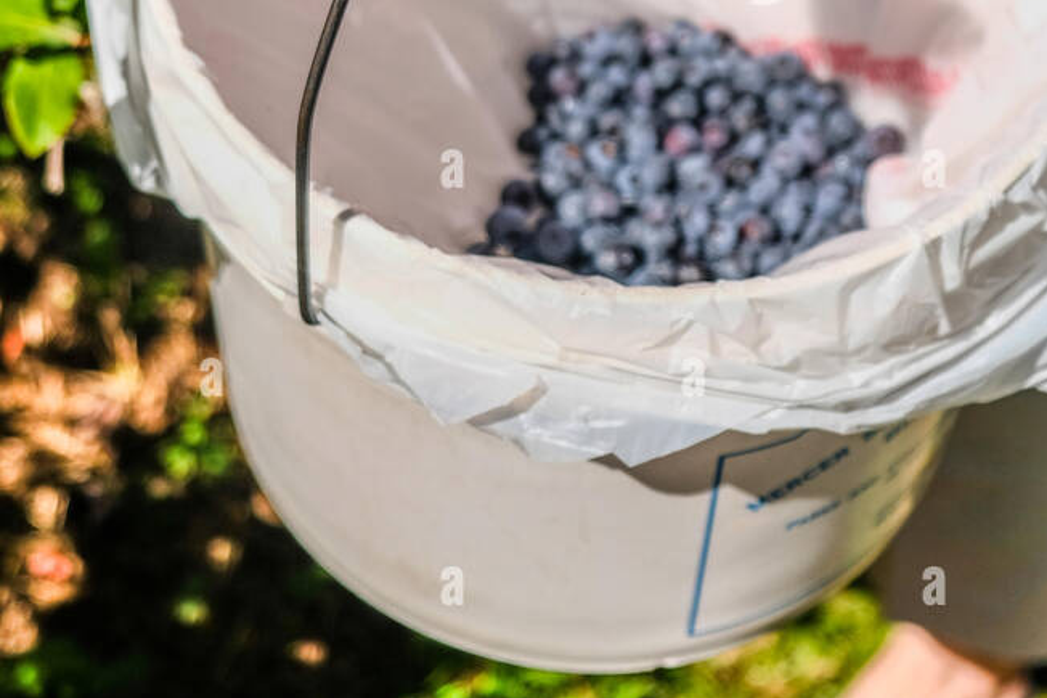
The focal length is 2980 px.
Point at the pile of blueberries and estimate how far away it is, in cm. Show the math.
Position in the image: (680, 156)
Edges: (505, 186), (898, 151)
Size in the image = √((898 - 505)² + (186 - 151)²) = 395 px
True size ≈ 15.8 cm
Depth = focal length · true size / size in the image = 2980 · 15.8 / 395 = 119.2 cm
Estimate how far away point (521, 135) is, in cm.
122.3
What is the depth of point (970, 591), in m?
1.278
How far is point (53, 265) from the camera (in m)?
1.435
